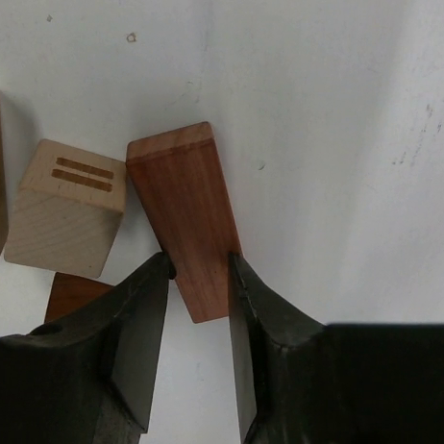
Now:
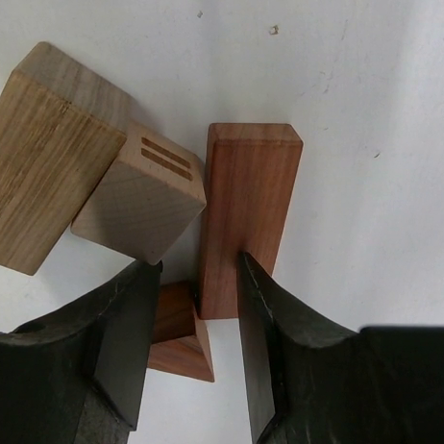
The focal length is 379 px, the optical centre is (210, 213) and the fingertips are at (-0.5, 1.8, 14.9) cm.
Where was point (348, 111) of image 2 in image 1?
[224, 121]
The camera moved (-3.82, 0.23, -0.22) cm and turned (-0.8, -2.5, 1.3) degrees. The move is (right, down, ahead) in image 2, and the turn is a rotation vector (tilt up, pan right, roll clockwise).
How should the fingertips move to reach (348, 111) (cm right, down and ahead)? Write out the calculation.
Match in image 1: (224, 121)
Lens distortion: small
With the camera's turn undone = (224, 121) rotated by (0.8, 2.5, -1.3) degrees = (239, 115)
Disparity in x = 239 - 348 = -109 px
Pixels from centre = 239 - 210 = 29 px
Depth = (focal length * move right - pixels from centre * move ahead) / disparity = (379 * (-3.82) - 29 * (-0.22)) / (-109) = (-1447.78 - (-6.38)) / (-109) = -1441.4 / (-109) = 13.2 cm
Right of the camera = (x - centre x) * depth / focal length = (348 - 210) * 13.2 / 379 = 4.8 cm
Down from the camera = (y - centre y) * depth / focal length = (111 - 213) * 13.2 / 379 = -3.6 cm
From the fingertips = (right, down, depth) - fingertips = (4.8, -3.6, 13.2) - (-0.5, 1.8, 14.9) = (5.3, -5.4, -1.7) cm
If I closed now, would that point be between the fingertips? no
